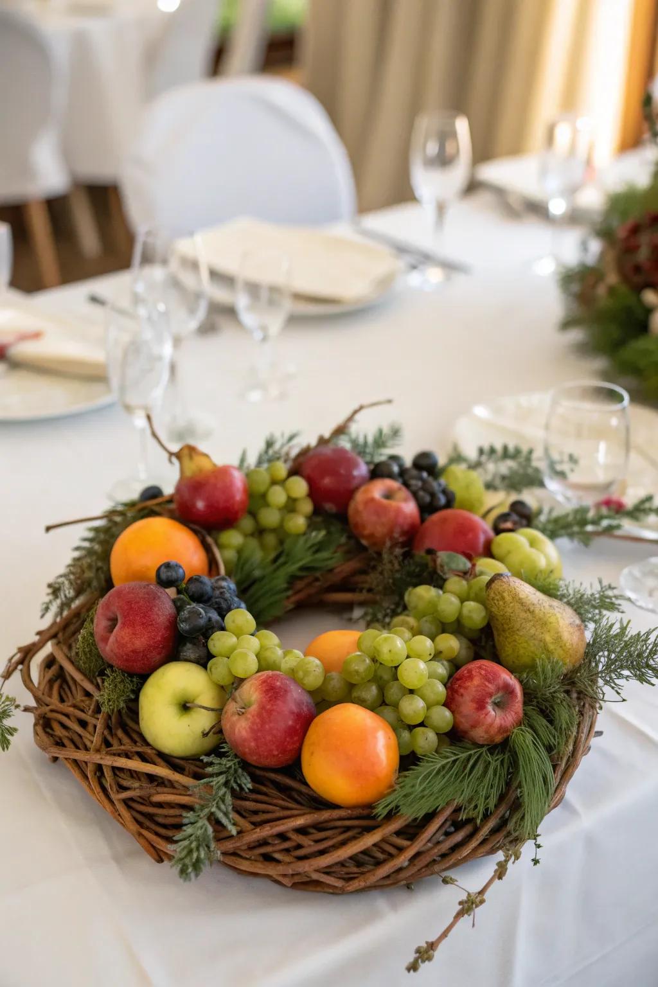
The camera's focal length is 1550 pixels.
depth to the bunch of green grapes at <257, 655> (cm): 123
depth to the pine needle sprig at <208, 812> (cm): 115
depth to the wine glass at <184, 310> (cm): 169
